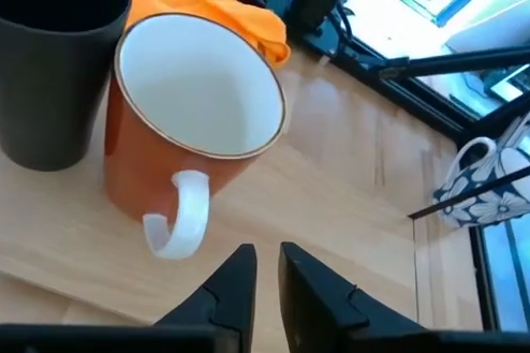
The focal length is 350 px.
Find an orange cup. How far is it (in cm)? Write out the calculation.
Position in the image: (224, 86)
Edge pixels: (115, 203), (238, 34)
Size in the image = √((238 − 115)² + (203 − 34)²) = 209 px
True size ≈ 13.6 cm
Depth = focal length × true size ÷ size in the image = 350 × 13.6 ÷ 209 = 22.8 cm
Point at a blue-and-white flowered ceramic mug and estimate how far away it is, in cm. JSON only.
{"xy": [513, 200], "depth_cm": 41.9}
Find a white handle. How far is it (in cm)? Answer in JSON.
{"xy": [174, 246], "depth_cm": 16.6}
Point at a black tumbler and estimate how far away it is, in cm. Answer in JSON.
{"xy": [35, 43], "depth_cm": 13.6}
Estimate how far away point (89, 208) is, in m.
0.245
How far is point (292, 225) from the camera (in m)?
0.319
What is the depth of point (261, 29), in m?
0.434
